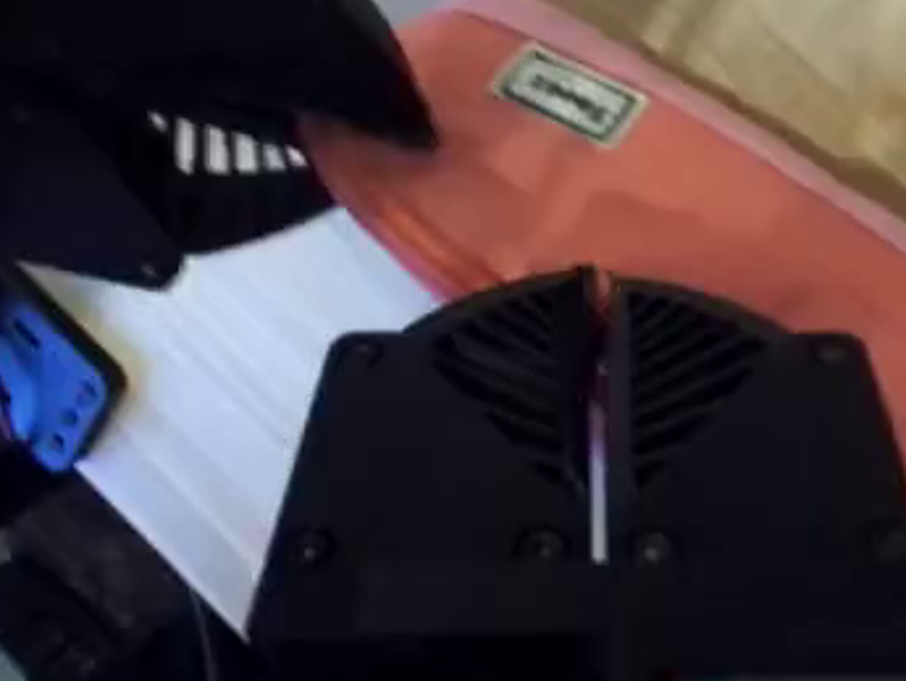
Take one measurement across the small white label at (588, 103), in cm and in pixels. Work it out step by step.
Actual span ≈ 3.6 cm
Opposite edges: (510, 66), (631, 124)
Span in the image = √((631 − 510)² + (124 − 66)²) = 134 px
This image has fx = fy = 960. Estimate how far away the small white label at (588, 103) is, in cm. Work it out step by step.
Depth = focal length × actual span / span in the image = 960 × 3.6 / 134 = 25.8 cm
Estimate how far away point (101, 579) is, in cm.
189.6
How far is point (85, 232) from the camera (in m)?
0.20
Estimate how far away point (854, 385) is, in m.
0.15
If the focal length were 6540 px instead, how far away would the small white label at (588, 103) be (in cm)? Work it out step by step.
Depth = focal length × actual span / span in the image = 6540 × 3.6 / 134 = 175.7 cm
